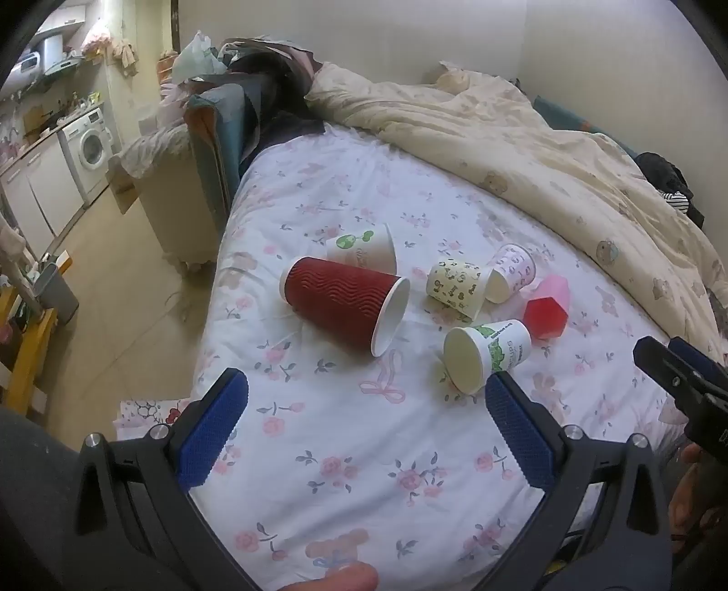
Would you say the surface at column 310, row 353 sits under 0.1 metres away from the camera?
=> no
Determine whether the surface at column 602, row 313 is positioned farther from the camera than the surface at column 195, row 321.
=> no
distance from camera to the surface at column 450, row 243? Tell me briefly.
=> About 0.439 metres.
